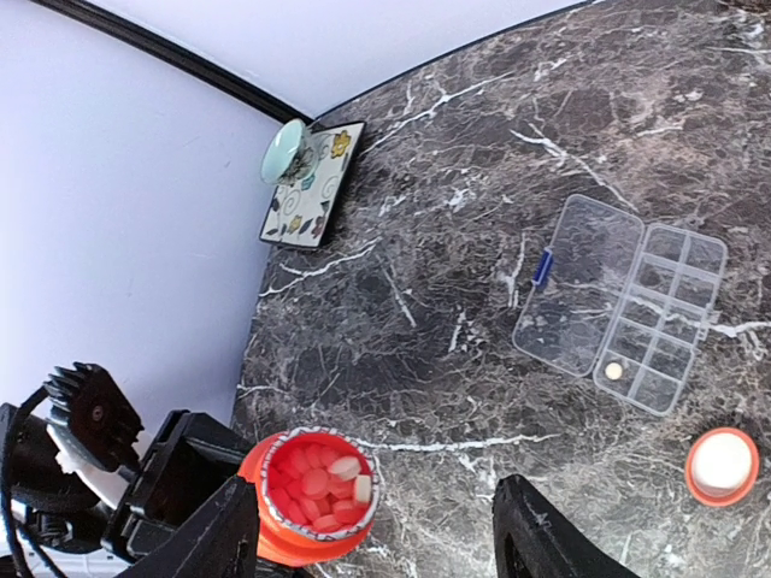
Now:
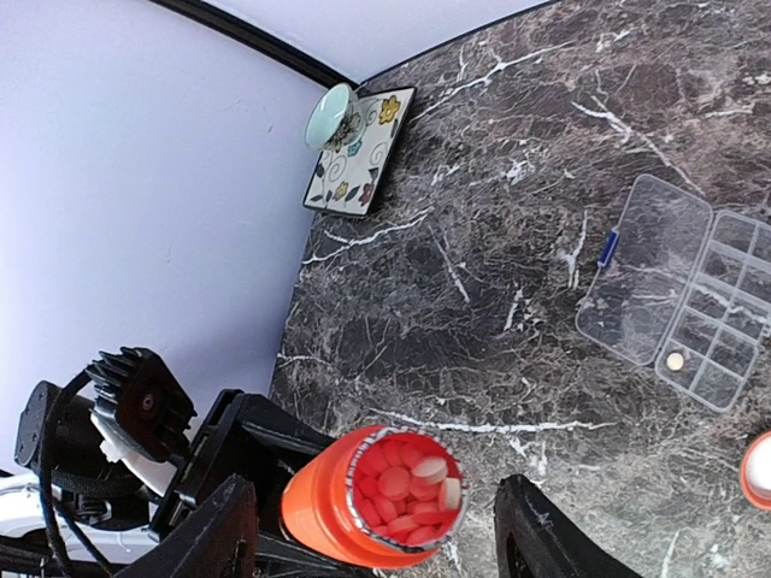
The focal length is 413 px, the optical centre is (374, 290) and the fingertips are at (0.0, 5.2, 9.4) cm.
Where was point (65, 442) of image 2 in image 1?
[27, 461]
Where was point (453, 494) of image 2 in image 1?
[363, 488]
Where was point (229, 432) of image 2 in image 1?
[175, 448]
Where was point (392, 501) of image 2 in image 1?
[313, 500]
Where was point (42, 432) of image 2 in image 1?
[3, 447]
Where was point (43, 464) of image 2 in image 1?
[5, 480]
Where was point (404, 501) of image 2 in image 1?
[326, 501]
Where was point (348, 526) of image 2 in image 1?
[275, 520]
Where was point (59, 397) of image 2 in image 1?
[18, 411]
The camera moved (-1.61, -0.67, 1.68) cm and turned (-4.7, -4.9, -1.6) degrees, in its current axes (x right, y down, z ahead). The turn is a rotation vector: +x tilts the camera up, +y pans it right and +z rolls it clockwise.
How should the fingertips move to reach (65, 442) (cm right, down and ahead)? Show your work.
Match in image 1: (27, 461)
Lens distortion: too large to triangulate
Depth by eye ≈ 17.9 cm
Right of the camera ≈ -17.6 cm
Down from the camera ≈ 8.7 cm
Offset = (right, down, depth) - fingertips = (-17.6, 8.7, 17.9) - (0.0, 5.2, 9.4) = (-17.6, 3.5, 8.5) cm
Would the fingertips close on that exact spot? no
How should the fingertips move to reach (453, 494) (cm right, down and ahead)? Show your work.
Match in image 1: (363, 488)
Lens distortion: too large to triangulate
Depth by eye ≈ 11.7 cm
Right of the camera ≈ 2.5 cm
Down from the camera ≈ 6.4 cm
Offset = (right, down, depth) - fingertips = (2.5, 6.4, 11.7) - (0.0, 5.2, 9.4) = (2.5, 1.2, 2.3) cm
Would the fingertips close on that exact spot? no
